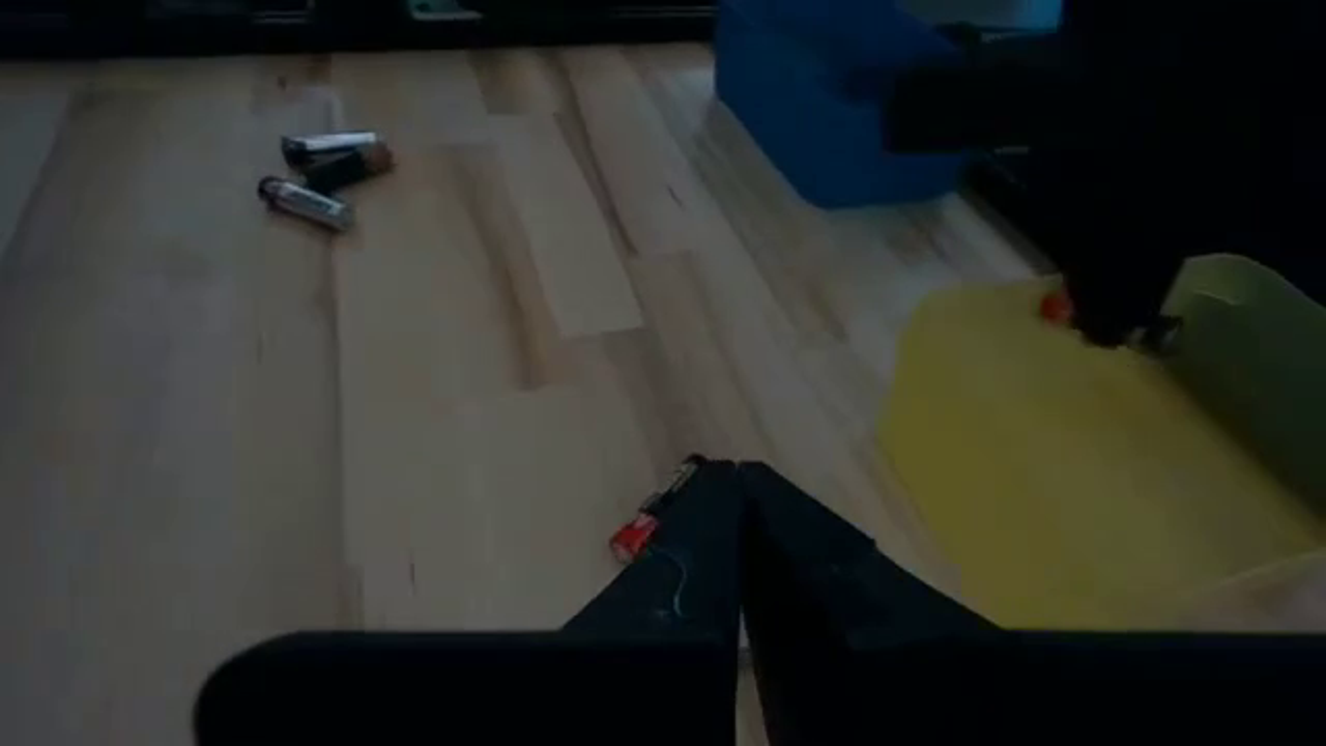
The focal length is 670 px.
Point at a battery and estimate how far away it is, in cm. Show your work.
Position in the image: (286, 197)
Edges: (258, 186), (353, 220)
Size in pixels = √((353 − 258)² + (220 − 186)²) = 101 px
Actual size ≈ 5.1 cm
Distance = focal length × actual size / size in pixels = 670 × 5.1 / 101 = 33.8 cm
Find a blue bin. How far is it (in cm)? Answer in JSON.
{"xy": [798, 65], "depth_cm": 37.6}
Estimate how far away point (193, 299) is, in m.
0.295
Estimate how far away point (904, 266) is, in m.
0.373
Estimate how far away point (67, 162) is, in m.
0.348
